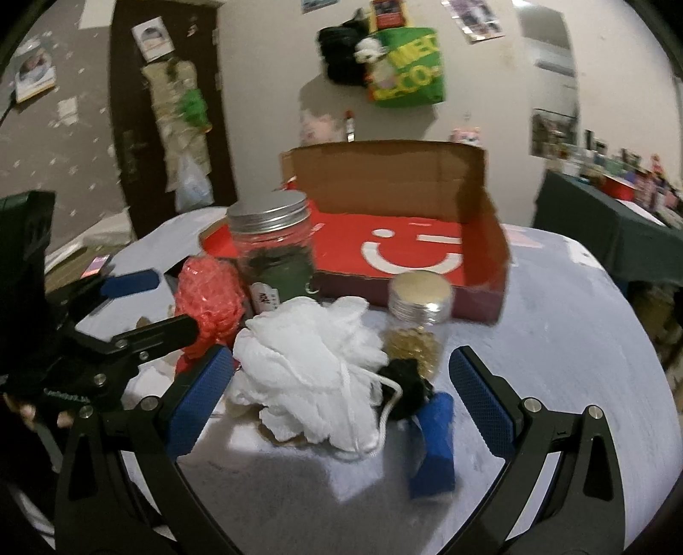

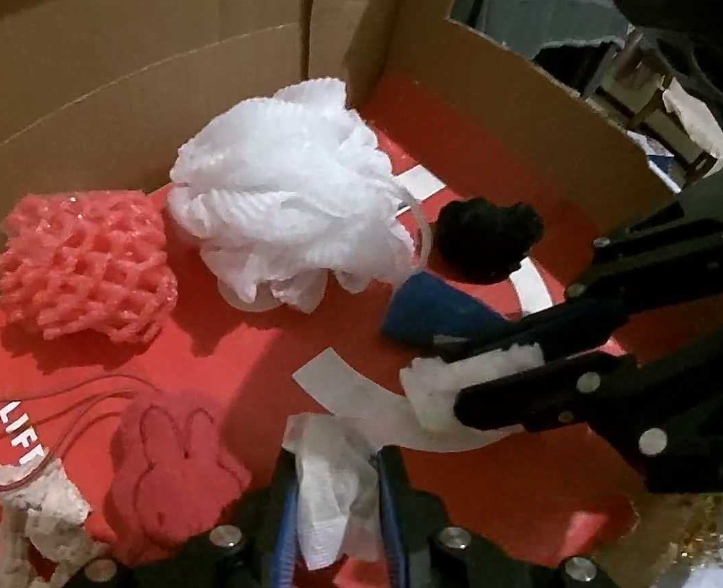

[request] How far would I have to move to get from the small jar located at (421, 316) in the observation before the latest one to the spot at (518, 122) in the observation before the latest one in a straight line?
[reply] 129.9 cm
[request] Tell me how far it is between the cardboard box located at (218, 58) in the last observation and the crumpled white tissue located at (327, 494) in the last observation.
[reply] 17.8 cm
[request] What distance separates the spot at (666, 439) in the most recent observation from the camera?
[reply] 7.0 cm
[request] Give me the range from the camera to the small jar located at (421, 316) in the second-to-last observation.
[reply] 14.2 cm
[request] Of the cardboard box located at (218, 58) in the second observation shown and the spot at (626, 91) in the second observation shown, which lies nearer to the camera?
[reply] The cardboard box located at (218, 58) in the second observation shown
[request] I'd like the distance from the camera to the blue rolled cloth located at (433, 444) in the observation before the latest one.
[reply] 11.9 cm
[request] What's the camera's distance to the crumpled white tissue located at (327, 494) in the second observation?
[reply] 9.5 cm
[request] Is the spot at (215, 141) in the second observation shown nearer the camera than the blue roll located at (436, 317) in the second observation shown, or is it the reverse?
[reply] The spot at (215, 141) in the second observation shown
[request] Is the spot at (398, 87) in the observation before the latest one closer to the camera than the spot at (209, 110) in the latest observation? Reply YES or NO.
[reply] NO
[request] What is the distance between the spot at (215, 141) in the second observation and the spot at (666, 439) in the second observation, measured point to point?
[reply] 15.5 cm
